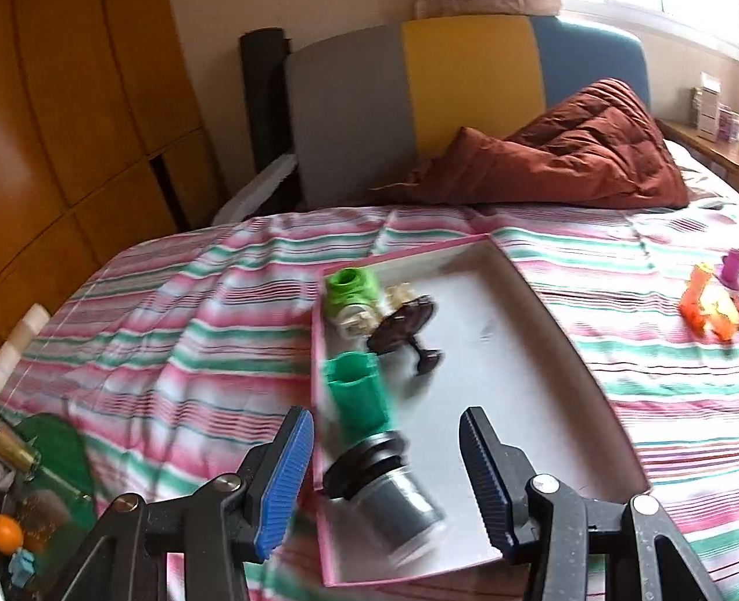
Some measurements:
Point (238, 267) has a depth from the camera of 19 inches.
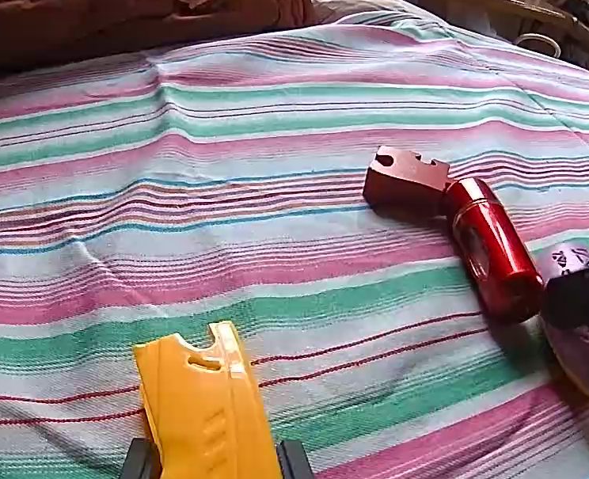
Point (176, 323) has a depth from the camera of 6 inches.
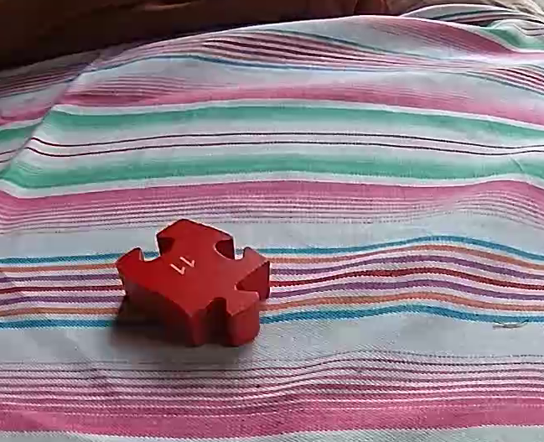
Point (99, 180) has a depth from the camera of 8 inches.
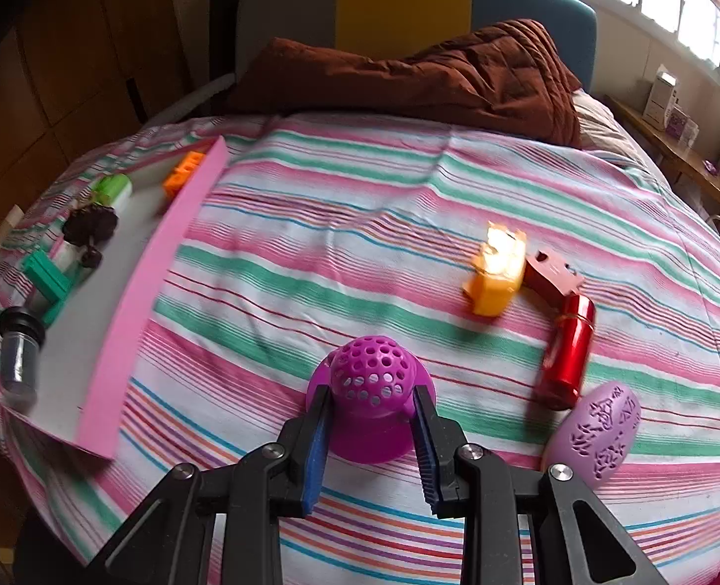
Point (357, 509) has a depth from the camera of 4 inches.
